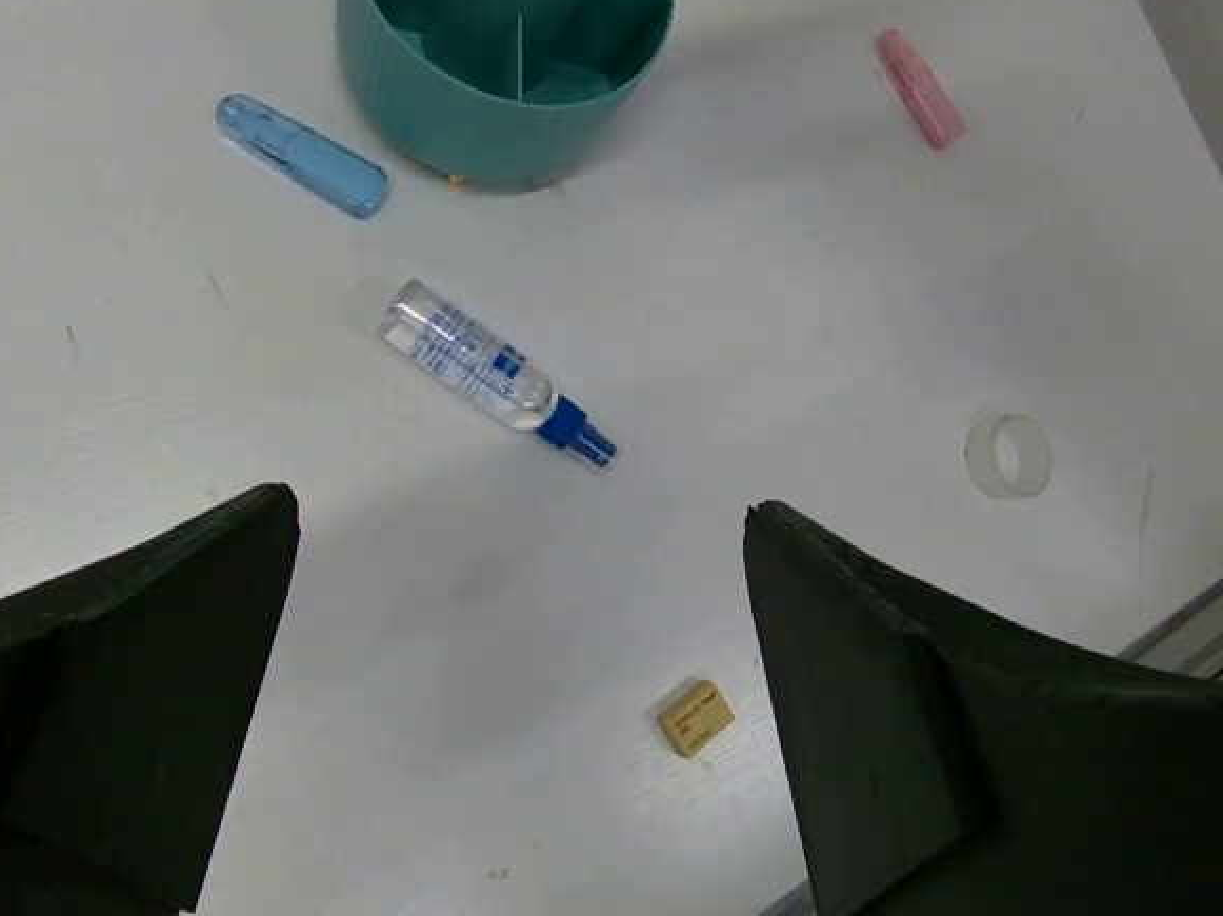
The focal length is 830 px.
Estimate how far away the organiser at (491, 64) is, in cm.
37.0
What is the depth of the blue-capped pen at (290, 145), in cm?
37.6
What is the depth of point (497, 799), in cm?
37.6
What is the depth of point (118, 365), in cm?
36.0
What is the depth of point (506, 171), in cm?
40.3
